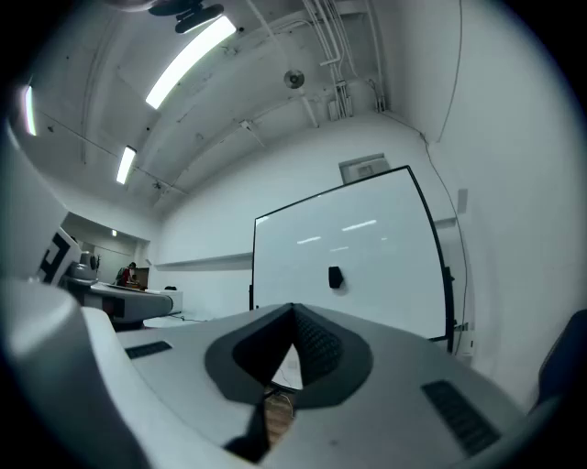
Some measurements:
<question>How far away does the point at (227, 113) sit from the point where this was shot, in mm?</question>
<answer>1523 mm</answer>
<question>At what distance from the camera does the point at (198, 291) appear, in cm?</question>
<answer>169.5 cm</answer>
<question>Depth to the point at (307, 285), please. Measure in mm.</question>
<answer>781 mm</answer>
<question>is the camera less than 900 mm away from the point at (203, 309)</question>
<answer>nope</answer>
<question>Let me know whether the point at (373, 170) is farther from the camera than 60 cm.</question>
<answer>yep</answer>
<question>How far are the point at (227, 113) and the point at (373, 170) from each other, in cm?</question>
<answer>212.8 cm</answer>
